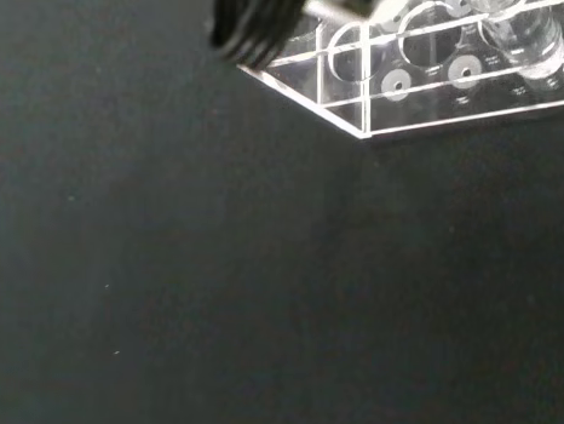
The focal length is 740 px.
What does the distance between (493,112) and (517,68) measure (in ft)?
0.050

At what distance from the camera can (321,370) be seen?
0.251 m

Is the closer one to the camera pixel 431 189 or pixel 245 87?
pixel 431 189

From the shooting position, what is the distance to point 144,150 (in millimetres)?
311

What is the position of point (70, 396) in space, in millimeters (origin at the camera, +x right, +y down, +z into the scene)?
(-87, 76, 311)

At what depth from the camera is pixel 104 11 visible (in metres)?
0.338

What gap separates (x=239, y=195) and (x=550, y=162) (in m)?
0.114

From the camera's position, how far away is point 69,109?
1.115 ft

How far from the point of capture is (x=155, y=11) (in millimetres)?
320

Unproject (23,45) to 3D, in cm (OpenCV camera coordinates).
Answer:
(-12.7, -8.2, 36.5)

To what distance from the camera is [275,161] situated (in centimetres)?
27.4

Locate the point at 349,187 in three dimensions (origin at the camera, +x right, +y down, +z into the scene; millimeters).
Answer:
(23, -9, 256)

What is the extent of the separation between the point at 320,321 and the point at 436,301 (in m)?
0.042

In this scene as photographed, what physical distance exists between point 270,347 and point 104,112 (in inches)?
5.29

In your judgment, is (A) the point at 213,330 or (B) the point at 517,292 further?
(A) the point at 213,330

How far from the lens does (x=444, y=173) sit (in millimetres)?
238

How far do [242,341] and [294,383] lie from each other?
0.086ft

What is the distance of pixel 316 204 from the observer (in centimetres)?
26.2

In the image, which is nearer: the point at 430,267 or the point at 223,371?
the point at 430,267

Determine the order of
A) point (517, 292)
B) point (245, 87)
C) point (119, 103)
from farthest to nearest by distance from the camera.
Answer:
point (119, 103)
point (245, 87)
point (517, 292)

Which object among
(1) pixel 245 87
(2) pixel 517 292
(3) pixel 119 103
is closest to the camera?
(2) pixel 517 292

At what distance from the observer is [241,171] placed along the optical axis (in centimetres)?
28.2

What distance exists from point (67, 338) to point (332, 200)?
0.135 m
